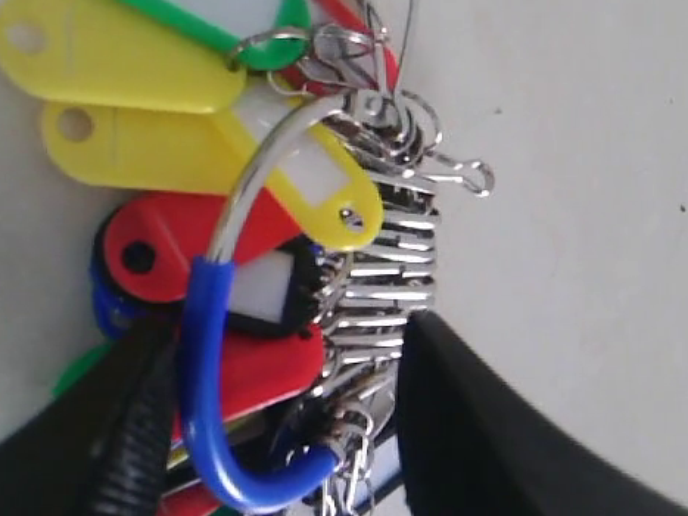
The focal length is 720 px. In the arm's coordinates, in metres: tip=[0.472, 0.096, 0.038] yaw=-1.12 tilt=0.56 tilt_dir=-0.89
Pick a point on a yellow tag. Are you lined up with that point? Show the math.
Yellow tag: pixel (68, 44)
Spot straight below the gripper: (226, 307)
Offset right in the image ≈ -0.025 m
Offset up in the image ≈ 0.050 m
Image right, in the arm's axes = (cos(yaw), sin(yaw)) = (cos(-1.12), sin(-1.12)) = (0.436, -0.900)
Image up, in the arm's axes = (-sin(yaw), cos(yaw)) = (0.900, 0.436)
Move = offset right · image right + offset up · image up = -0.025 · (0.436, -0.900) + 0.050 · (0.900, 0.436) = (0.034, 0.044) m
Goal = tip + move = (0.472, 0.096) + (0.034, 0.044) = (0.506, 0.140) m
Distance to move = √(0.034² + 0.044²) = 0.056 m
Lined up (within 0.02 m)? 0.056 ≥ 0.02, so no
